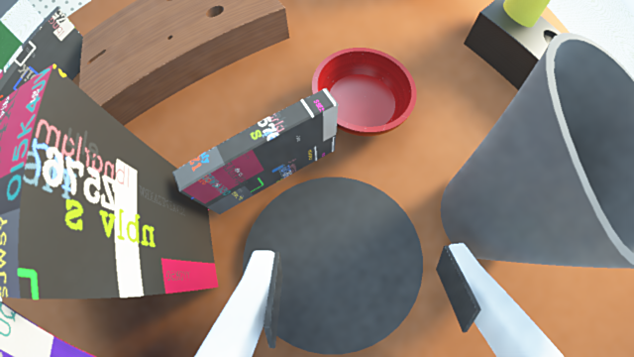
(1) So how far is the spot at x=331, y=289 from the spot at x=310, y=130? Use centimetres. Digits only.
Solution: 8.3
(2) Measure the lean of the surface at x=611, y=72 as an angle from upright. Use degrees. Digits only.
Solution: 6
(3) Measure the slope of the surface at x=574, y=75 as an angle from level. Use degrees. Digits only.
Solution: 84
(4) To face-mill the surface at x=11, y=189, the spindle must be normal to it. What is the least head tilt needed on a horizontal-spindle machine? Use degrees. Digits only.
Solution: 90
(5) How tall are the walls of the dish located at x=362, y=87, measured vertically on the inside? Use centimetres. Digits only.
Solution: 1.7
